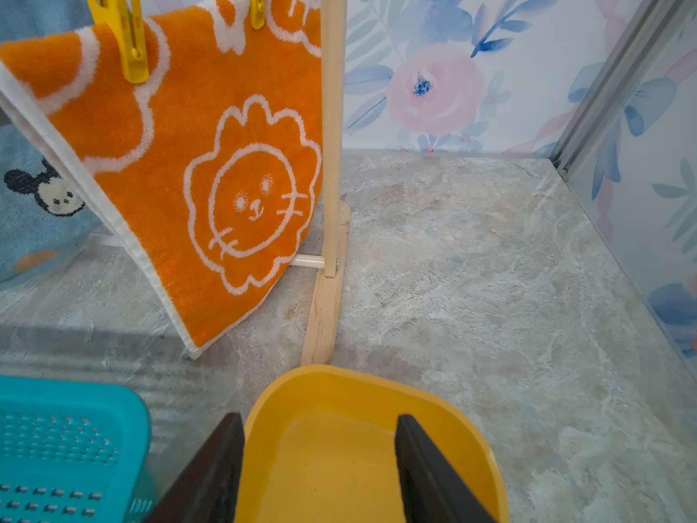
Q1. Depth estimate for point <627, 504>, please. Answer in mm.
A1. about 247 millimeters

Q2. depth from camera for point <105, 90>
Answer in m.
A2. about 0.131 meters

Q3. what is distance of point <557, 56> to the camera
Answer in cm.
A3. about 43.6 centimeters

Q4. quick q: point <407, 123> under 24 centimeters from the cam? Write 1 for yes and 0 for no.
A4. 0

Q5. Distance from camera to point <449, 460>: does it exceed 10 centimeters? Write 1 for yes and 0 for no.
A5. 1

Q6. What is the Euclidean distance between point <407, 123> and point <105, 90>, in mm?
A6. about 451 millimeters

